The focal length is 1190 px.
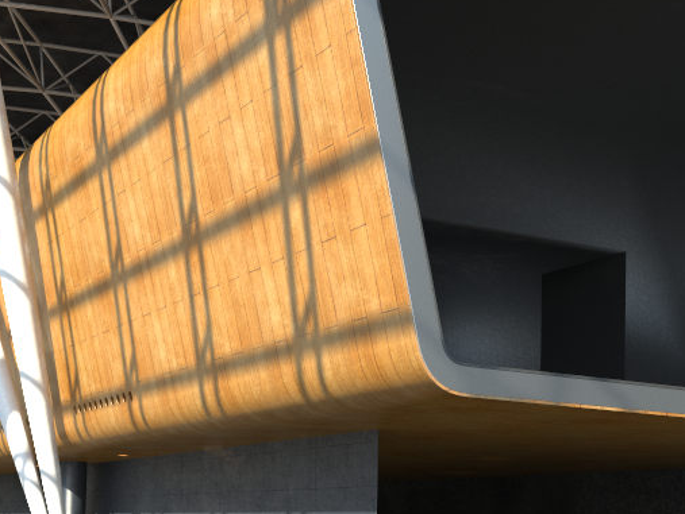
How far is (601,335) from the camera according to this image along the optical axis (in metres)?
21.0

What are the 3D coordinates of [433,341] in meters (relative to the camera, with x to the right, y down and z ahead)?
(0.85, 0.80, 11.31)

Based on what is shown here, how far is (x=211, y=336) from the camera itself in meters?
15.0

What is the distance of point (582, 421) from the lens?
13477 mm

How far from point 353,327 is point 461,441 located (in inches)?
207

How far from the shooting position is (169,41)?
589 inches

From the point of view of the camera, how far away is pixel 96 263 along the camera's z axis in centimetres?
1805

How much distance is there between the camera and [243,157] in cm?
1365

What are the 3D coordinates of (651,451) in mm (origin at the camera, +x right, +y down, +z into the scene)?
(4686, 2921, 17951)

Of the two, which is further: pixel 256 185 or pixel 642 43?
pixel 642 43

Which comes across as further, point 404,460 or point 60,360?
point 404,460

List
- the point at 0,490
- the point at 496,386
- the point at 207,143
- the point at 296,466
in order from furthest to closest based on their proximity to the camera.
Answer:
the point at 0,490
the point at 296,466
the point at 207,143
the point at 496,386

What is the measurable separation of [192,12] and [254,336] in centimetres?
377

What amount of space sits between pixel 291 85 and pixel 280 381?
3.26m

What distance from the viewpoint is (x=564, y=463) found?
21436 mm

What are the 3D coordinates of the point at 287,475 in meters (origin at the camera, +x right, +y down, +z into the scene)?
(-0.80, 3.15, 17.05)

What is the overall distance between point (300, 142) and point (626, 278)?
983 cm

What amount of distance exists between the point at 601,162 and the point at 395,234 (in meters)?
10.4

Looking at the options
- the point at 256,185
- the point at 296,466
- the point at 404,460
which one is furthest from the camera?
the point at 404,460

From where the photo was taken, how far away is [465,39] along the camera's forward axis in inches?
664

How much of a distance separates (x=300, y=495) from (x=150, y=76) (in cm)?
598

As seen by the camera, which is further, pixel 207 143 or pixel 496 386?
pixel 207 143

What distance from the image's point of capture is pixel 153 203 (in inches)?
628
